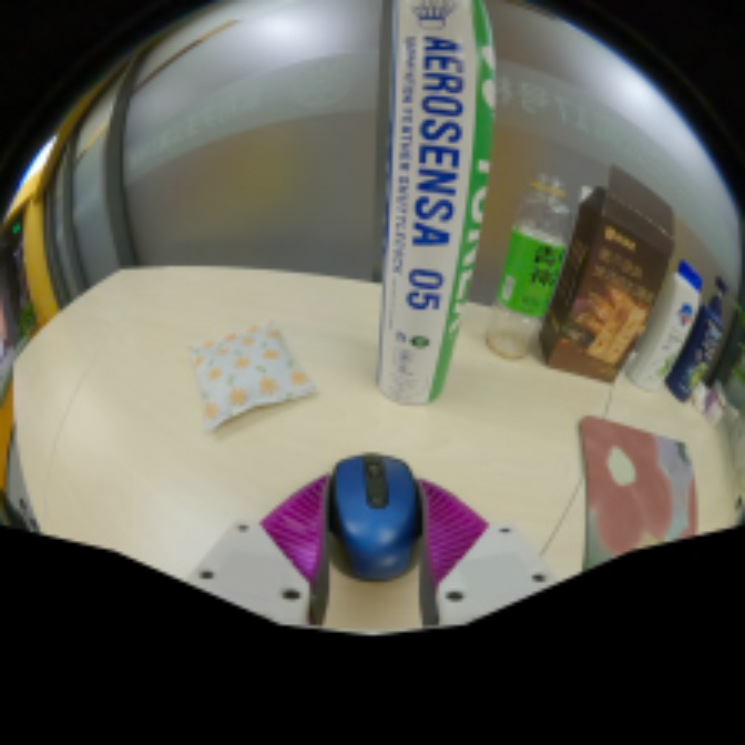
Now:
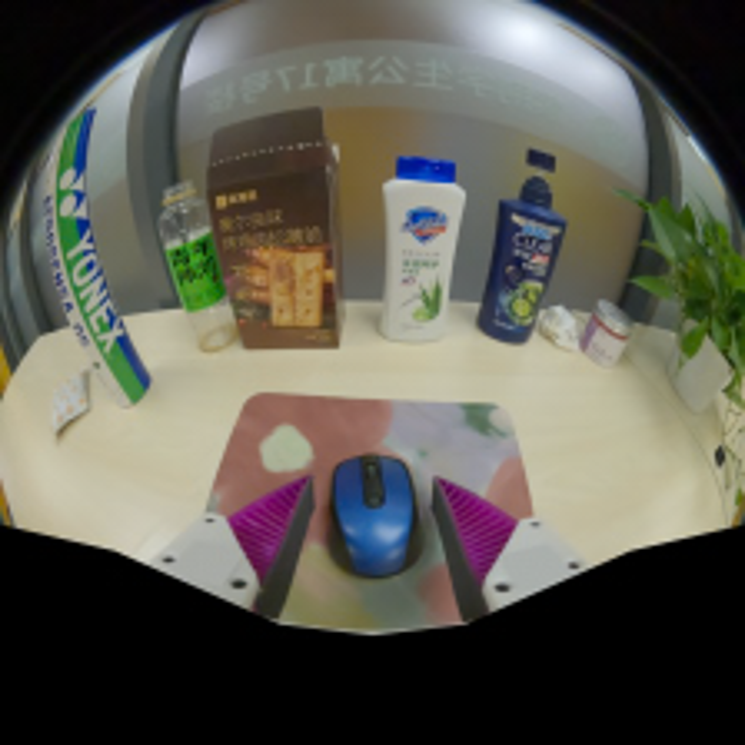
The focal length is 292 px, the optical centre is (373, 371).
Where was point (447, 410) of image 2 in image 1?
[672, 445]
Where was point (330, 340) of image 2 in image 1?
[611, 377]
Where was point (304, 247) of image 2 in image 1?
[641, 304]
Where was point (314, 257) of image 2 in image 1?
[642, 313]
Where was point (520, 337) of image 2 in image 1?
[685, 397]
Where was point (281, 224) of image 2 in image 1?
[638, 280]
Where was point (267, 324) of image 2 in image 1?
[583, 350]
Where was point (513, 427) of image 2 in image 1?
[692, 459]
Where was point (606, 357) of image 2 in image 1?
[714, 421]
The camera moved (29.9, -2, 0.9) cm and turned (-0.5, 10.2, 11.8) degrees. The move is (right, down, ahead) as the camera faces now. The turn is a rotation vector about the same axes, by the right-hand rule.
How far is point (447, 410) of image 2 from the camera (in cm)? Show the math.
Same point in image 1: (672, 445)
Lens distortion: too large to triangulate
Estimated depth ≈ 26.0 cm
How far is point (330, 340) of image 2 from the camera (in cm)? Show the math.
Same point in image 1: (611, 377)
Lens distortion: too large to triangulate
Estimated depth ≈ 32.0 cm
